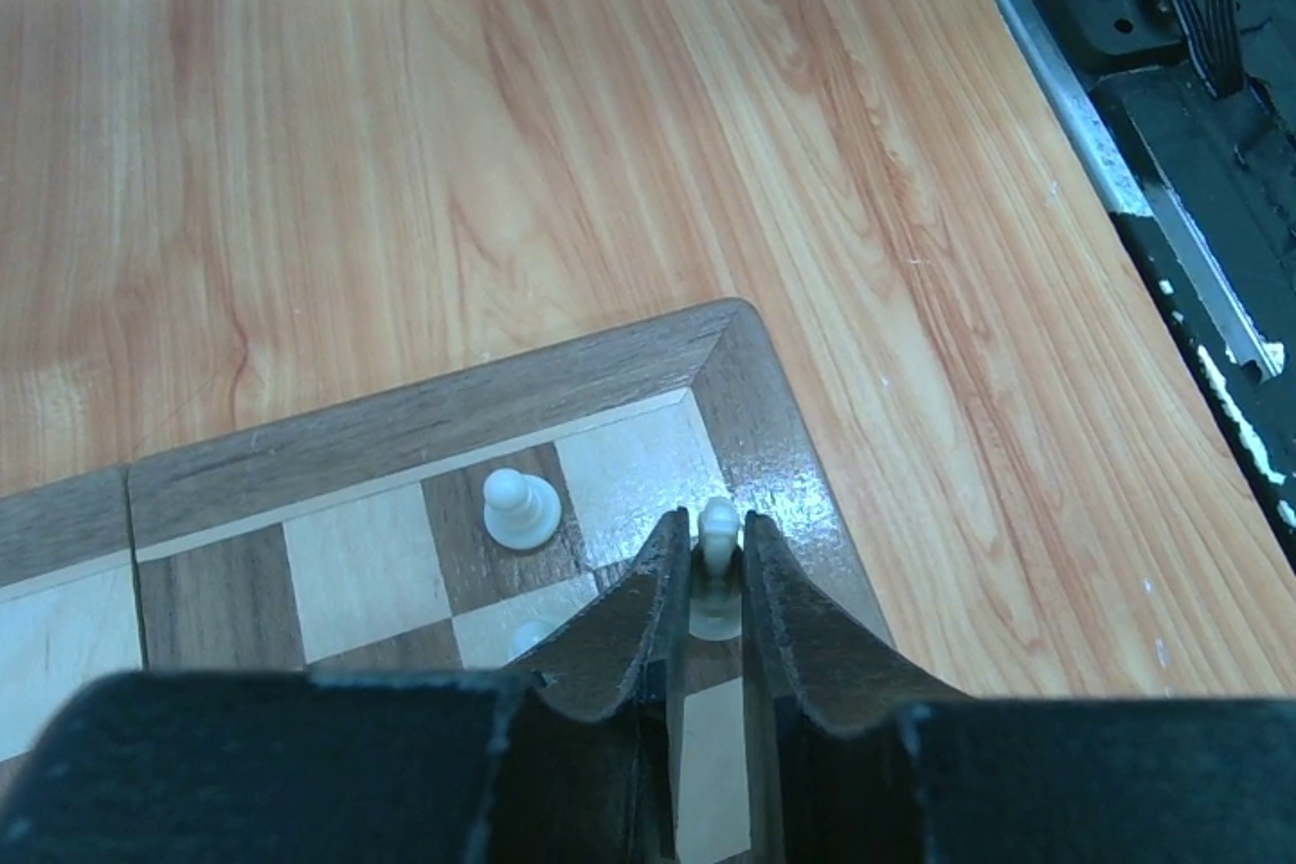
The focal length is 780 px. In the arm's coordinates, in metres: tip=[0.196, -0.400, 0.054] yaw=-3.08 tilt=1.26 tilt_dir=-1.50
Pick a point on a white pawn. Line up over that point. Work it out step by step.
White pawn: pixel (519, 494)
Spot straight below the gripper: (720, 576)
Error right in the picture ≈ -0.042 m
Error up in the picture ≈ 0.009 m
Picture right, in the arm's axes = (cos(yaw), sin(yaw)) = (cos(-3.08), sin(-3.08)) = (-0.998, -0.062)
Picture up, in the arm's axes = (-sin(yaw), cos(yaw)) = (0.062, -0.998)
Move = error right × picture right + error up × picture up = -0.042 × (-0.998, -0.062) + 0.009 × (0.062, -0.998) = (0.042, -0.006) m
Goal = tip + move = (0.196, -0.400) + (0.042, -0.006) = (0.238, -0.406) m
Length of the move = √(0.042² + (-0.006)²) = 0.042 m
Lined up to begin with (within 0.02 m)? 0.042 ≥ 0.02, so no
